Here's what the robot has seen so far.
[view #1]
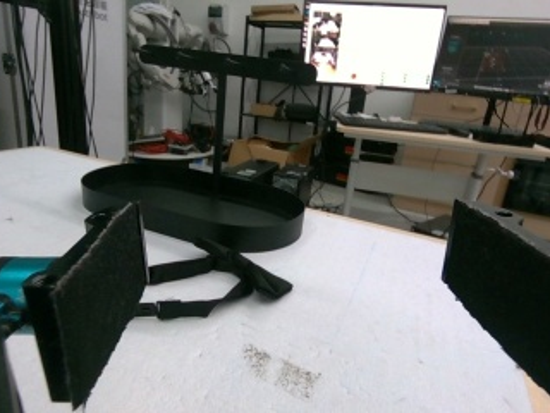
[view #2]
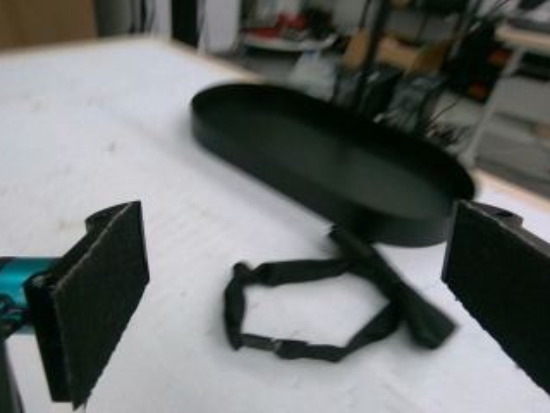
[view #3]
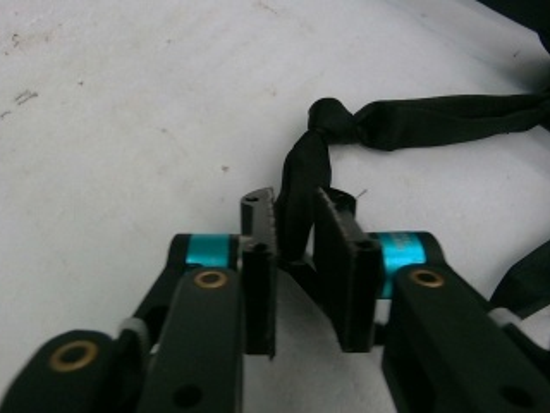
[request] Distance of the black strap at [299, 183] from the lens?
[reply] 10.2 cm
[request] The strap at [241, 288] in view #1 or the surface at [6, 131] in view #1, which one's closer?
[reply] the strap at [241, 288] in view #1
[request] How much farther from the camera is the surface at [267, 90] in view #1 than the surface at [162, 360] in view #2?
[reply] 333.3 cm
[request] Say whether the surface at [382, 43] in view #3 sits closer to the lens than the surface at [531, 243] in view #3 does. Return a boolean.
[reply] false
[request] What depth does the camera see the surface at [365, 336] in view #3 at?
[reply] 7.5 cm
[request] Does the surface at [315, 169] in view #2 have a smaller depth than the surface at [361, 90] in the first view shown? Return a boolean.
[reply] true
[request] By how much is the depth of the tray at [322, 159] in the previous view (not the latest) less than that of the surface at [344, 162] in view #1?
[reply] 259.2 cm
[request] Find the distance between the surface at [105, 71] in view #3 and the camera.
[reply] 14.2 cm
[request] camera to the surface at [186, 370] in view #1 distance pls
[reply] 22.6 cm
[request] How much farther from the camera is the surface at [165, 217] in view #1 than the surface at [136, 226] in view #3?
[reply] 27.6 cm
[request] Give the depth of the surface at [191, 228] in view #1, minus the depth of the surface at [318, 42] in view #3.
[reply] 23.3 cm
